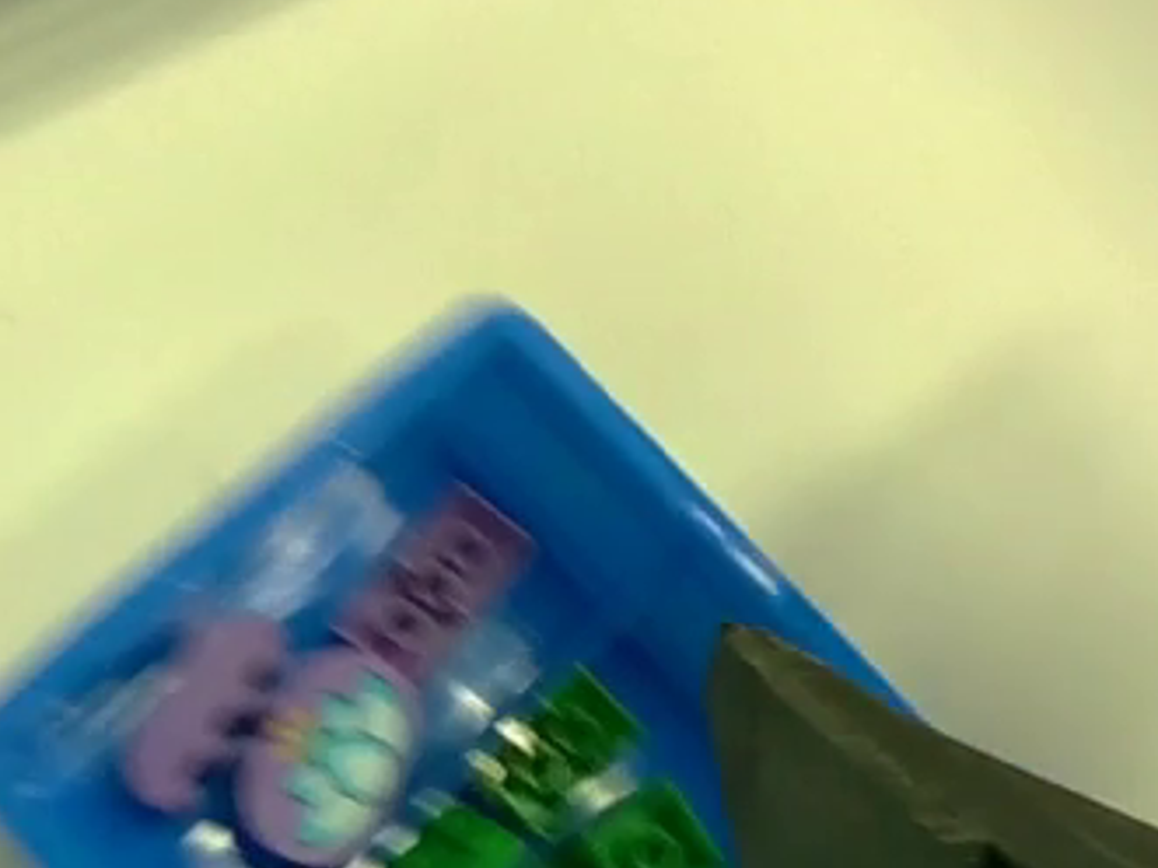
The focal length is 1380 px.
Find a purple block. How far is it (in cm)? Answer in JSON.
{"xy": [449, 568], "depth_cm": 42.8}
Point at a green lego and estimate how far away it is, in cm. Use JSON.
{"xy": [645, 848], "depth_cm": 39.8}
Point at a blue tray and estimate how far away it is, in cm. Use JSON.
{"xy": [638, 572], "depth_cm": 41.9}
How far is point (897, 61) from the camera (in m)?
0.576
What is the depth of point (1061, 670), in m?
0.488
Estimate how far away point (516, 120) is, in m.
0.524
